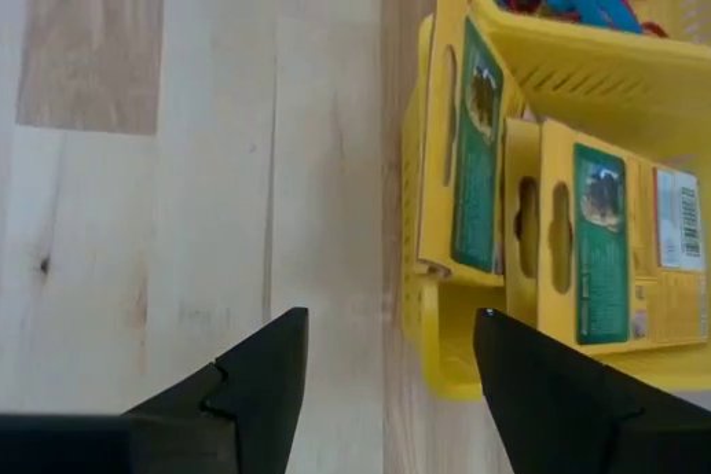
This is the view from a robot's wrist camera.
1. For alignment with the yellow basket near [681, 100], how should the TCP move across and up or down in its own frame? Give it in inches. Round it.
right: 5 inches, up: 2 inches
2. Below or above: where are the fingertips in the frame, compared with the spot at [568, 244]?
below
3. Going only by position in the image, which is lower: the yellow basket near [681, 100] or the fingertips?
the fingertips
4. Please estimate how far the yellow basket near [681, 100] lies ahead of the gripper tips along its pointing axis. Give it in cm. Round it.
roughly 9 centimetres
